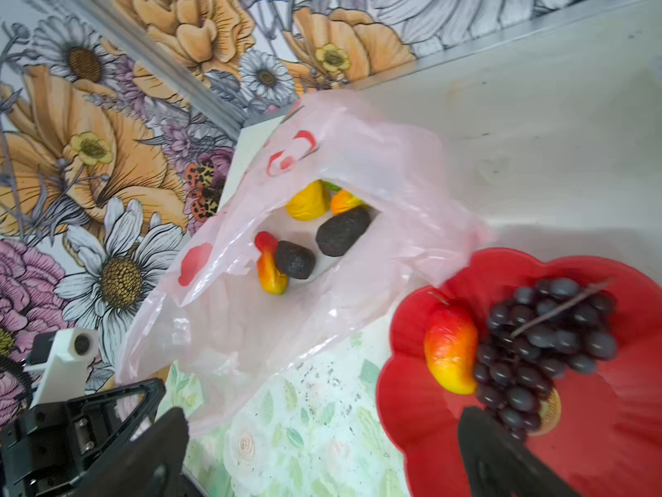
Question: Pick the farther one: pixel (x=142, y=54) or pixel (x=650, y=123). Return JSON.
Answer: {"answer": "pixel (x=142, y=54)"}

Question: camera distance: pixel (x=298, y=454) less than pixel (x=111, y=350)? Return JSON.
Answer: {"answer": true}

Question: Depth-wise, pixel (x=24, y=394) or pixel (x=448, y=474): which comes first? Return JSON.
Answer: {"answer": "pixel (x=448, y=474)"}

Question: From the camera, how far is pixel (x=139, y=91), in millimeters? Return JSON.
Answer: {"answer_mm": 603}

